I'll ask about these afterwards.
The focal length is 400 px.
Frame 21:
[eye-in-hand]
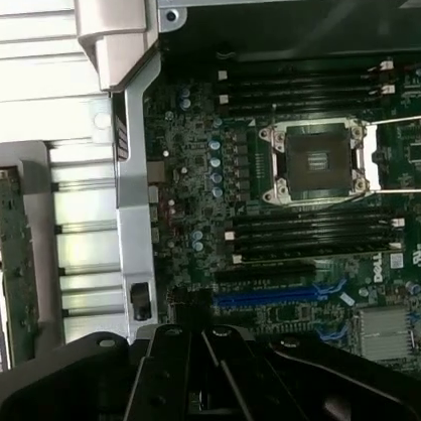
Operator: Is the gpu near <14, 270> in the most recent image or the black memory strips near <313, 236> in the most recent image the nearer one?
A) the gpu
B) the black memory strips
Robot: A
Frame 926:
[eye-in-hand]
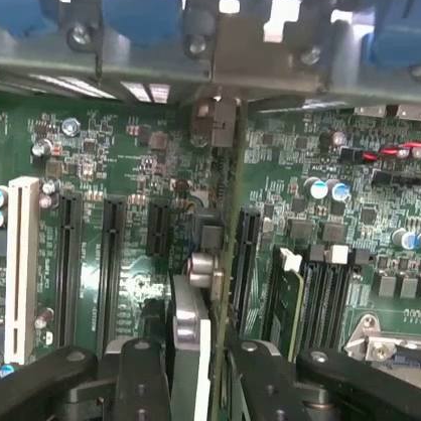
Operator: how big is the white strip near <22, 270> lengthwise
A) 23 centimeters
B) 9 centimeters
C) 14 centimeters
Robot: B
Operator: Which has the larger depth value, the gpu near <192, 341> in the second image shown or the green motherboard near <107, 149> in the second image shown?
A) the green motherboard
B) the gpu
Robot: A
